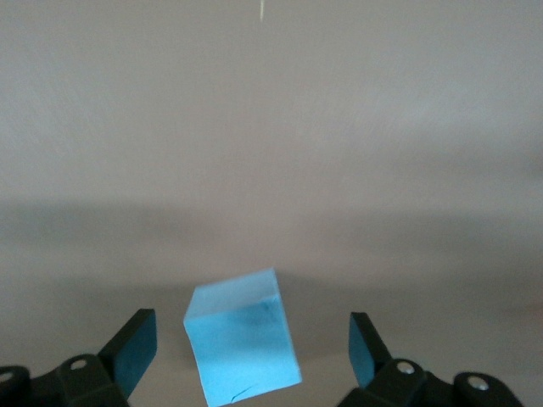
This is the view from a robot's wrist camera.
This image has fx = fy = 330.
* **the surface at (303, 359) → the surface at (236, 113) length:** 0.189 metres
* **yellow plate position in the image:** Not visible
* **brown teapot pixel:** Not visible
